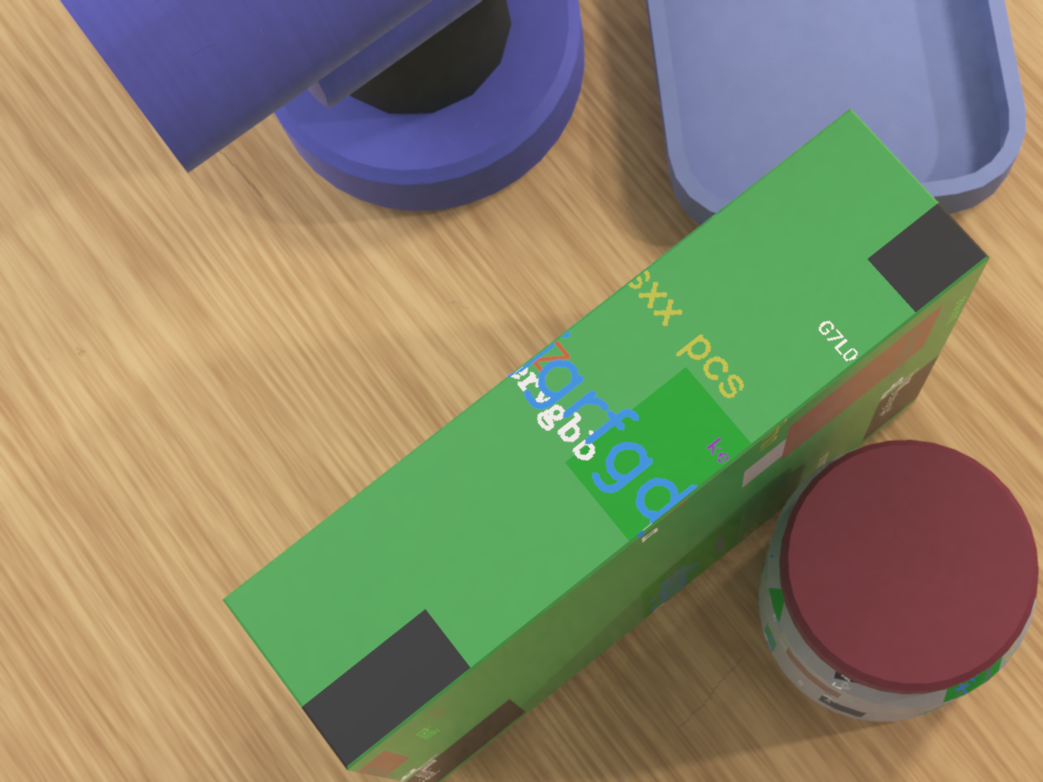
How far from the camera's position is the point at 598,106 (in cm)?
66.0

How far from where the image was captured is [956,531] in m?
0.514

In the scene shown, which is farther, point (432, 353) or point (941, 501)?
point (432, 353)

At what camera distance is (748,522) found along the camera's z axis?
1.916ft

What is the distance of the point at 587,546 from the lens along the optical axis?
1.494 ft

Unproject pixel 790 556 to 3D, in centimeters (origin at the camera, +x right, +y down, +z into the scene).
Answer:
(7.9, 4.9, 51.7)

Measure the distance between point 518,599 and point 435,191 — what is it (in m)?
0.221

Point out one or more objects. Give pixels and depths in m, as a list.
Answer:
- jar (897, 580): 0.512 m

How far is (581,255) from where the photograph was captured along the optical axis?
0.646 meters

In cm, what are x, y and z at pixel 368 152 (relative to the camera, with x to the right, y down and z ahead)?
(-5.4, -8.5, 62.6)

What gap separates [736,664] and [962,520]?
0.391ft

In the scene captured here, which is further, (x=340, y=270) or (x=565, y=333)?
(x=340, y=270)

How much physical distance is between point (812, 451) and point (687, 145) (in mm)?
154

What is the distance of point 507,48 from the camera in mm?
631

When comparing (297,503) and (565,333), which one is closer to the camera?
(565,333)

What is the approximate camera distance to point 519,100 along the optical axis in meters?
0.625

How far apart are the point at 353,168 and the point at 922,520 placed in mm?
240

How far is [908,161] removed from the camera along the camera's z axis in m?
0.640
